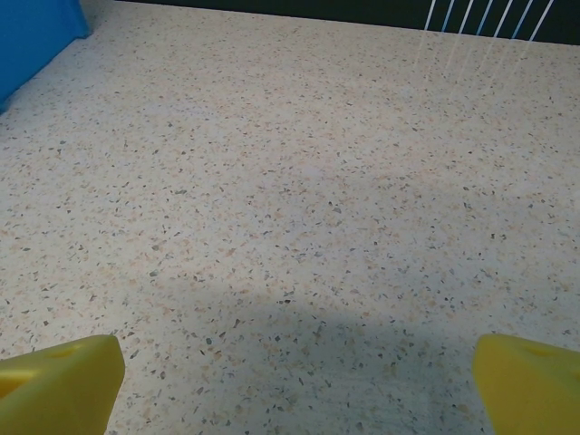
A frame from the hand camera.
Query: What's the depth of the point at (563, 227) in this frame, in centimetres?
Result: 21.8
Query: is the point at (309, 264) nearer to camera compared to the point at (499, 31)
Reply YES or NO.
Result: YES
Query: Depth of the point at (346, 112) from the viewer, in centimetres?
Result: 28.9
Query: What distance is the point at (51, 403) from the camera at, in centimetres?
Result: 6.8
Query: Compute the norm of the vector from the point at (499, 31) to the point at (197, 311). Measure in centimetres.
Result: 41.9
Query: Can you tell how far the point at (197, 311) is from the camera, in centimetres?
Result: 18.0
